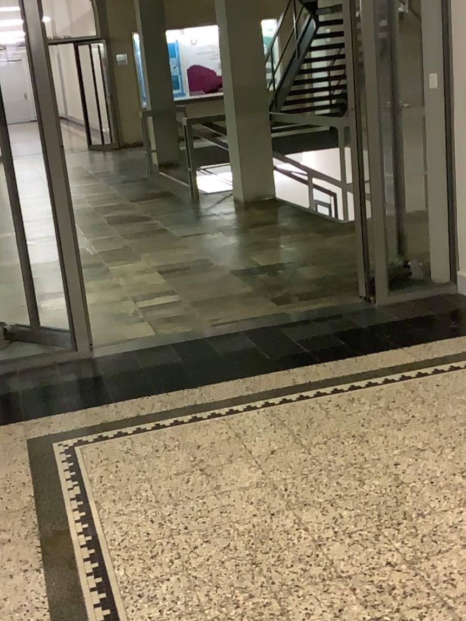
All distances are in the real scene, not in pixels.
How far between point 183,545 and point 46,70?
2.54m

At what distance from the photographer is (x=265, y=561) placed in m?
2.55

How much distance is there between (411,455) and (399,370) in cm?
85

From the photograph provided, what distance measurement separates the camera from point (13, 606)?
243 cm

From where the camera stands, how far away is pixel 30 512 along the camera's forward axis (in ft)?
9.69

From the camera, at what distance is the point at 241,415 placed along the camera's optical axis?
364cm

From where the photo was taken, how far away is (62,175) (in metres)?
4.31

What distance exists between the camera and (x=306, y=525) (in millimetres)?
2721

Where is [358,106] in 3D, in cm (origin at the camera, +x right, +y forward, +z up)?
(69, 473, 112)

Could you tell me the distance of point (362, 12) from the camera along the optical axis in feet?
15.0

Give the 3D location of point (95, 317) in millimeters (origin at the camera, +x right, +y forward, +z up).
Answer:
(-800, 4971, -42)

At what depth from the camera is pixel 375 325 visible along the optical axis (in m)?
4.50

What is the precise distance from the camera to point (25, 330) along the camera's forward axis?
485cm

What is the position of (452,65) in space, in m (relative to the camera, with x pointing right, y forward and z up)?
(1.16, 4.57, 1.29)

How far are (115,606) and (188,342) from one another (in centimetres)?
223
